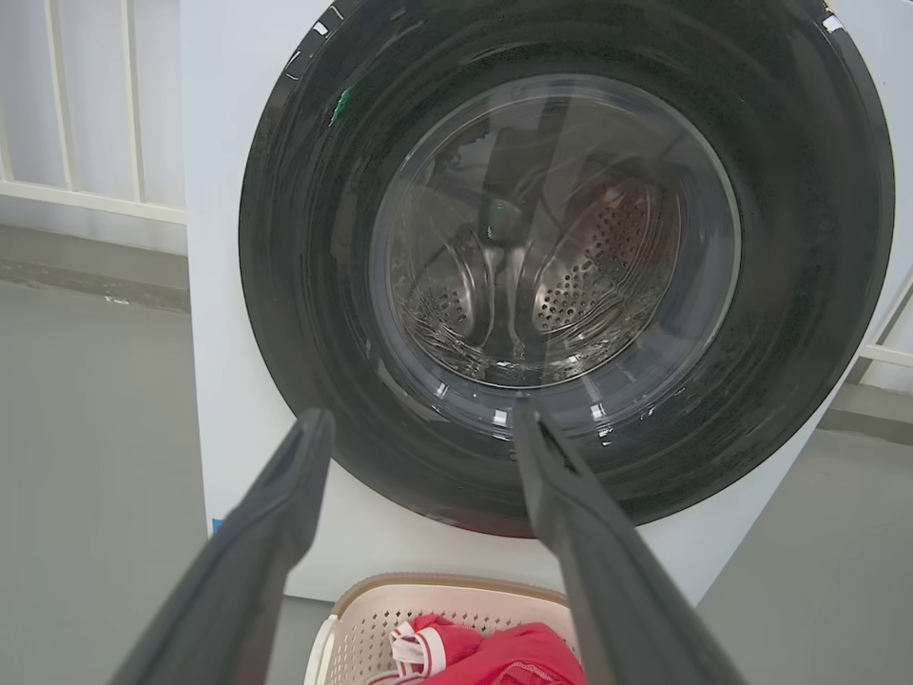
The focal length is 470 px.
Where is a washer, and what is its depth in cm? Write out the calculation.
Position in the image: (539, 198)
Edges: (192, 301), (886, 301)
Size in pixels = 886 - 192 = 694 px
True size ~ 52.0 cm
Depth = focal length * true size / size in pixels = 470 * 52.0 / 694 = 35.2 cm
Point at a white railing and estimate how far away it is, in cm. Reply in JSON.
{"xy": [126, 205], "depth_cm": 101.7}
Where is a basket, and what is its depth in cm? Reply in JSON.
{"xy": [489, 605], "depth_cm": 46.2}
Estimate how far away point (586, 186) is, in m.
0.350
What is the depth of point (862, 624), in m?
0.624
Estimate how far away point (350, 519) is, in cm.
46.7
